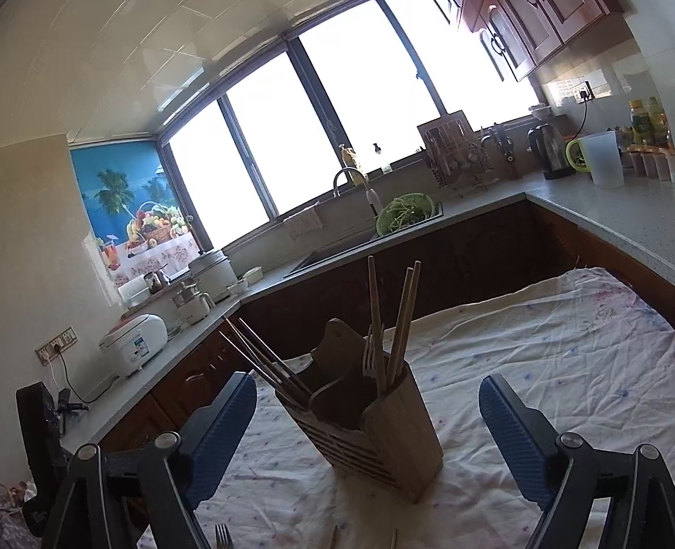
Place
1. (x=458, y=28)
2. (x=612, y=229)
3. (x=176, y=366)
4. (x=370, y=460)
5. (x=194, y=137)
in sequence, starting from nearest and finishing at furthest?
1. (x=370, y=460)
2. (x=612, y=229)
3. (x=176, y=366)
4. (x=458, y=28)
5. (x=194, y=137)

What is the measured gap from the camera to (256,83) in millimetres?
1904

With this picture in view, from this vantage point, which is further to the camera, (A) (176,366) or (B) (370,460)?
(A) (176,366)

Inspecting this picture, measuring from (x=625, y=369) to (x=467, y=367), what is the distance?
229mm

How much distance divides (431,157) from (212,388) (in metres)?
1.482

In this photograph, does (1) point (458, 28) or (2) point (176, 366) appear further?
(1) point (458, 28)

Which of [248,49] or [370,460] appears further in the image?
[248,49]

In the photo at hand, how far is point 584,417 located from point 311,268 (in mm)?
1246

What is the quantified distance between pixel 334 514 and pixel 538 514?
215mm

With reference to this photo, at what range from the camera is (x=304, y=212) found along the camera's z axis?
1.895 m

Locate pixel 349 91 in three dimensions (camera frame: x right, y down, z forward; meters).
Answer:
(0.055, -1.170, 1.751)

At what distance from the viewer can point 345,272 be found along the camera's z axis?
1.358m

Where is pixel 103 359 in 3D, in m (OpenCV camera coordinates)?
(-1.234, 0.416, 1.245)

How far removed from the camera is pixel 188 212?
7.615 ft

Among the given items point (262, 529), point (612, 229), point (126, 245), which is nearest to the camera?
point (262, 529)

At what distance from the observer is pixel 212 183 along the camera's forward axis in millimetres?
2248

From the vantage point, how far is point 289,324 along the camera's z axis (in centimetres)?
154.5

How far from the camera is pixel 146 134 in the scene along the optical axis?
81.91 inches

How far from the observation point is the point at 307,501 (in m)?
0.303

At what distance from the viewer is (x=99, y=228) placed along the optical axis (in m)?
1.539

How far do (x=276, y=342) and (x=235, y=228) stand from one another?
3.649 feet

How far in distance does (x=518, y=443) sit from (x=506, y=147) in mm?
1571

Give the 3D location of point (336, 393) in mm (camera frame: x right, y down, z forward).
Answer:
(-2, 113, 285)
